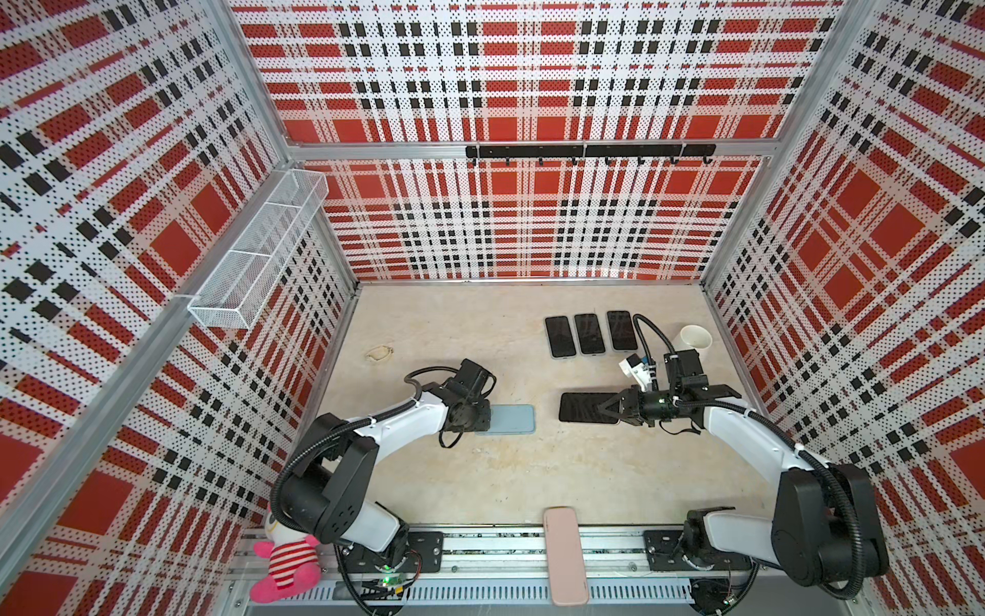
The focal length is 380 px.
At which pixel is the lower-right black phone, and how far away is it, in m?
(589, 329), 1.176 m
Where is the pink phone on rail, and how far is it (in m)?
(567, 571), 0.711 m
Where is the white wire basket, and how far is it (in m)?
(236, 286), 0.708 m
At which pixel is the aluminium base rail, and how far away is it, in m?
(480, 569), 0.744 m
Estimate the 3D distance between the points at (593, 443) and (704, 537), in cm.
29.5
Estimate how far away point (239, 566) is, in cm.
75.4
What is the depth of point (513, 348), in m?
1.078
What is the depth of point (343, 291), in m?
1.247
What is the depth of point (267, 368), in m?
0.858
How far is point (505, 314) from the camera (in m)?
1.150
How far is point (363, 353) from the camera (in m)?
1.060
